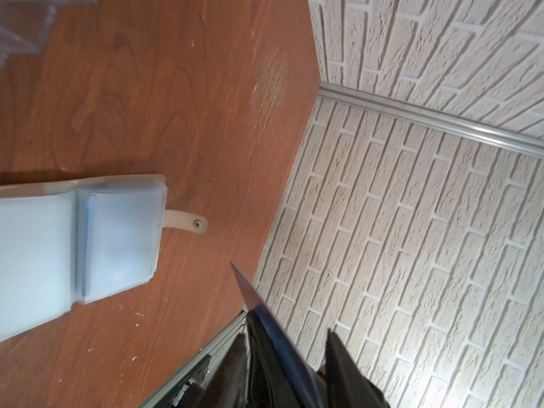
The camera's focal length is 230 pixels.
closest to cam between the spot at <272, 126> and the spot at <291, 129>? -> That's the spot at <272, 126>.
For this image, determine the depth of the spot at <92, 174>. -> Approximately 0.196 metres.
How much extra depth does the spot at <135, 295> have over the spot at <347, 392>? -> Estimated 0.222 metres.
